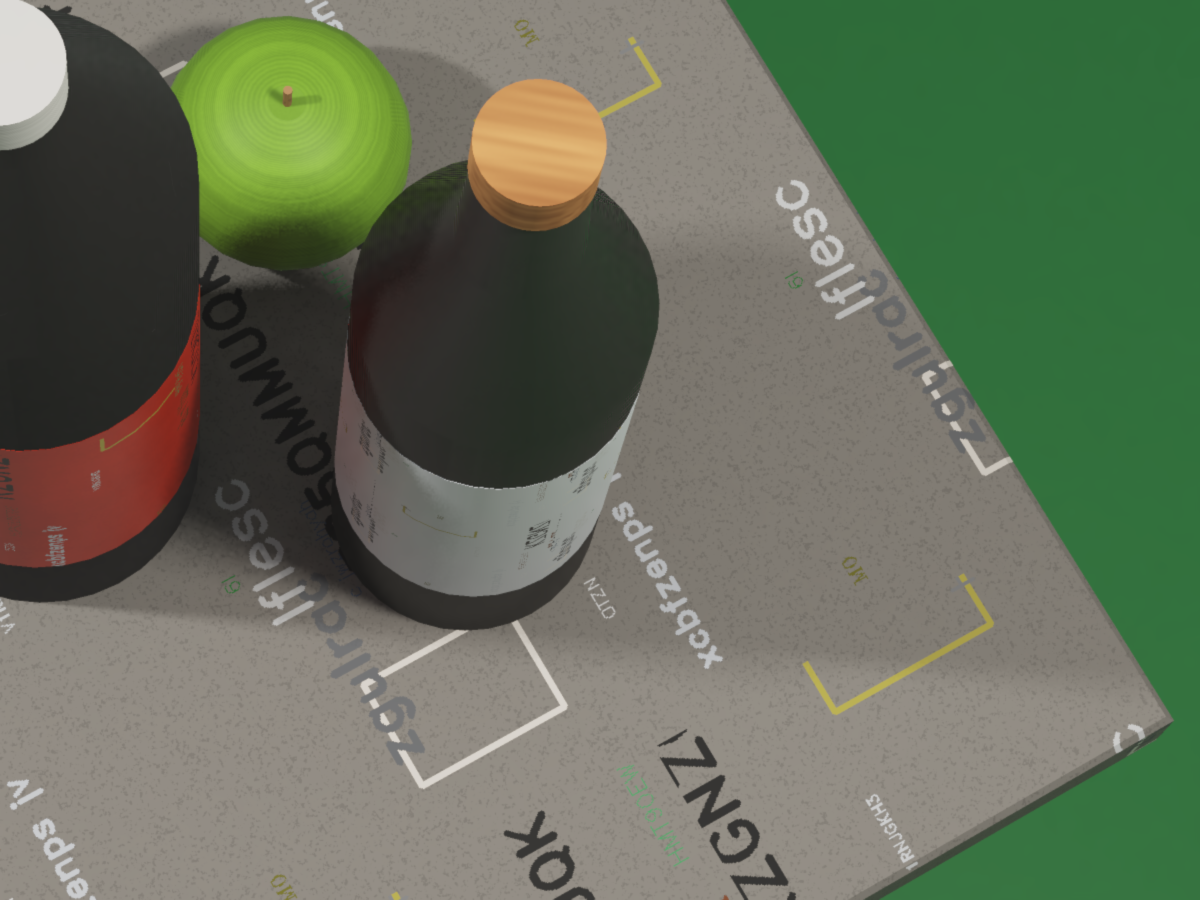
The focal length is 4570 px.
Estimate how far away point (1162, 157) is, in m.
2.114
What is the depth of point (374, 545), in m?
1.245
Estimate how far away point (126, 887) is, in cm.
126.3
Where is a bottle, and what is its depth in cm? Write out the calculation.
Location: (491, 368)
Opposite edges: (347, 337), (645, 371)
Apparent size = sqrt((645 - 347)**2 + (371 - 337)**2) = 300 px
Real size ~ 7.4 cm
Distance from the camera = focal length * real size / apparent size = 4570 * 7.4 / 300 = 112.7 cm
